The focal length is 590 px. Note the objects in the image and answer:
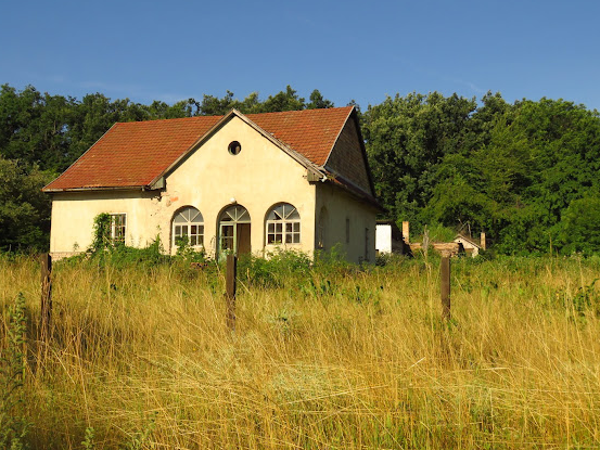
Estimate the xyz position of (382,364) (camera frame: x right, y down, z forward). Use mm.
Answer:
(664, 1129, 4774)

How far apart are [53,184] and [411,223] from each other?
3738 cm

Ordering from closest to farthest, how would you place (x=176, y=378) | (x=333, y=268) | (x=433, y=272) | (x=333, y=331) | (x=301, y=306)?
(x=176, y=378) < (x=333, y=331) < (x=301, y=306) < (x=433, y=272) < (x=333, y=268)

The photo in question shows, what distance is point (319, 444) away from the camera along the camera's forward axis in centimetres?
368

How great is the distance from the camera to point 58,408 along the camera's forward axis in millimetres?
4288

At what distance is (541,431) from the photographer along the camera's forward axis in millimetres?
3760

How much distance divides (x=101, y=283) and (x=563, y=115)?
198ft

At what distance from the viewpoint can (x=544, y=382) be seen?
4279mm

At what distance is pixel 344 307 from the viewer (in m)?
7.20

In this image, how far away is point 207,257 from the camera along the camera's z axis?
2061cm

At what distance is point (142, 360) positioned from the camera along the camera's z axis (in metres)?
5.23

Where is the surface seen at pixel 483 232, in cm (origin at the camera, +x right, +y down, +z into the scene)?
(1643, 68, 5345)

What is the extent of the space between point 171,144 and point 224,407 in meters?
22.2

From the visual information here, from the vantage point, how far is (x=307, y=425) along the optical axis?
12.6 ft

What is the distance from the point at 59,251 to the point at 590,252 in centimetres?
3227

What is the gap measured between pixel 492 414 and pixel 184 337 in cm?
278

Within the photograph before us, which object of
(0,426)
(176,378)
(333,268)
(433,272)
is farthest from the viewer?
(333,268)

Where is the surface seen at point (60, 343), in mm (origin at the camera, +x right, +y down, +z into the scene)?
(-2271, 1120, 5528)

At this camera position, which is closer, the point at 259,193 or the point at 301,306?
the point at 301,306

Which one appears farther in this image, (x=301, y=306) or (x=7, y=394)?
(x=301, y=306)

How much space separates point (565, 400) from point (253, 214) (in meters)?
17.3

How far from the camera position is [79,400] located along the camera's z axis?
432cm
